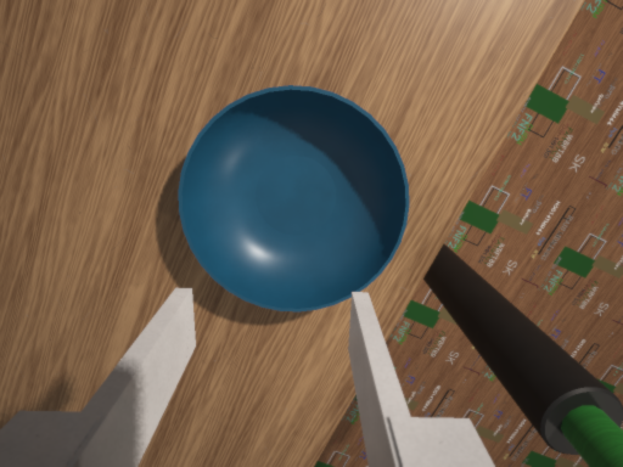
Depth reading at the bowl at (293,198) (centimeters)? Tell me briefly.
Answer:
Approximately 35.4 centimetres.
Let me know the depth of the point at (606,155). Use centimeters. Tell me briefly.
Answer:
About 98.0 centimetres.
How far does the point at (402,82) lie from the point of view of this shot (centimeters)? Tell me briefly.
Answer:
Maybe 33.0 centimetres.
Please tell me the depth of the point at (549,175) as seen from the camera. Use centimeters. Tell me briefly.
Answer:
Approximately 99.3 centimetres.
